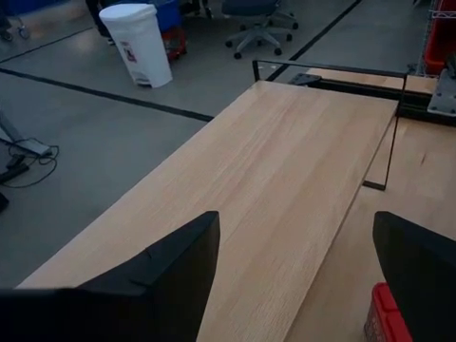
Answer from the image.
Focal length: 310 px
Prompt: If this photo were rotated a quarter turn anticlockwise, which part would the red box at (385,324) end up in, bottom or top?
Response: top

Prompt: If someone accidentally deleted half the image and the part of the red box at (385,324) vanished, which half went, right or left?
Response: right

